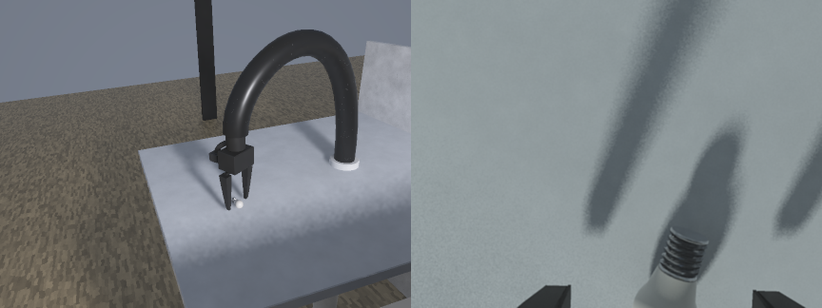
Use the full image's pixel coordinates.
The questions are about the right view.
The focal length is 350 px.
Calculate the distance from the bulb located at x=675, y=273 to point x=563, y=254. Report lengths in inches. 1.7 inches
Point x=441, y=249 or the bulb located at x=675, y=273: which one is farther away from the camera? Point x=441, y=249
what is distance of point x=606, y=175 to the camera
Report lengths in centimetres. 12.9 centimetres
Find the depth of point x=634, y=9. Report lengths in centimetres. 12.4 centimetres
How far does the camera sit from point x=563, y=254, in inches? 5.2 inches
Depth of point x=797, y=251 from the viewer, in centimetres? 12.7 centimetres
